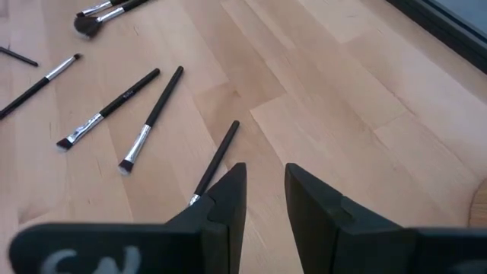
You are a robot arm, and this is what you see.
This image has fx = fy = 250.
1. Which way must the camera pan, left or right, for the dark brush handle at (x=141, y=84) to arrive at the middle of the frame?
left
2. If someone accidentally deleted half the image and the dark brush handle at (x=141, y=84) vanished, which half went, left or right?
left
